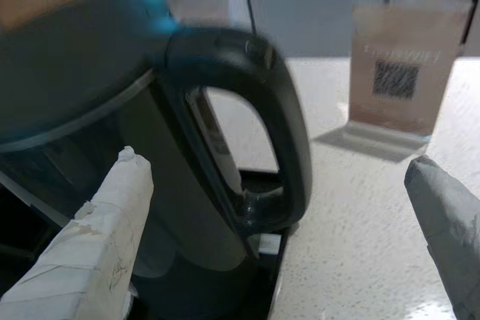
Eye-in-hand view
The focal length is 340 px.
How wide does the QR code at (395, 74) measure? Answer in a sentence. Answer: The real-world width of the QR code at (395, 74) is close to 42mm.
